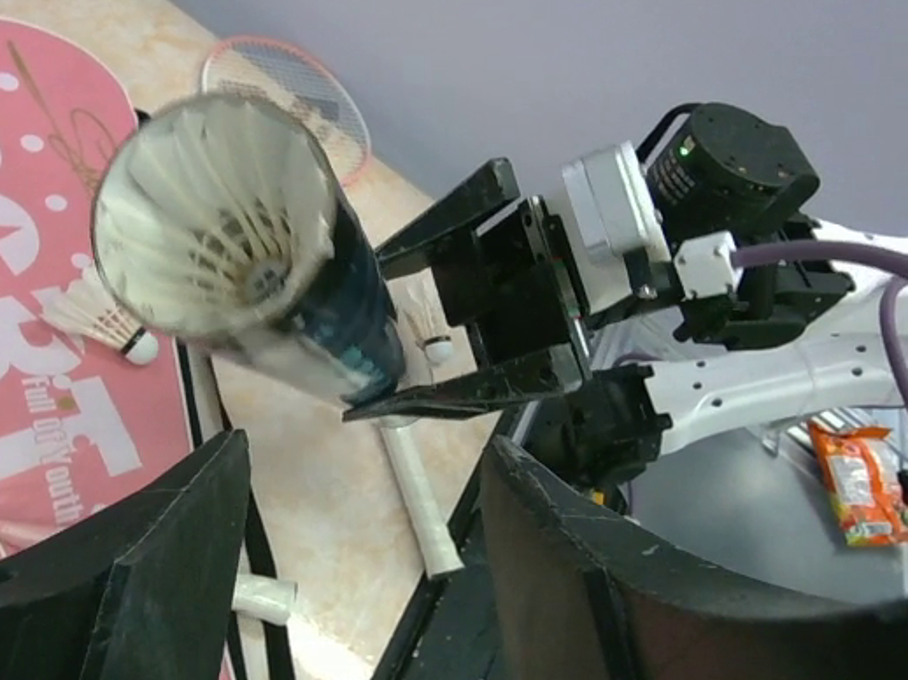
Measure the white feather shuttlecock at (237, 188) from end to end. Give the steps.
Actual size ≈ 6.5 cm
Edges: (134, 313), (295, 119)
Apparent size = √((295 − 134)² + (313 − 119)²) = 252 px
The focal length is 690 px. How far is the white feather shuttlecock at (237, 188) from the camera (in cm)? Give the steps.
Depth = focal length × actual size ÷ apparent size = 690 × 6.5 ÷ 252 = 17.8 cm
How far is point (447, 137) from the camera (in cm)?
83.7
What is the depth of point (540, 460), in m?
0.62
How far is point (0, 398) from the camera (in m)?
0.49
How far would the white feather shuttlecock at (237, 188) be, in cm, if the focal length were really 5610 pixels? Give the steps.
Depth = focal length × actual size ÷ apparent size = 5610 × 6.5 ÷ 252 = 144.7 cm
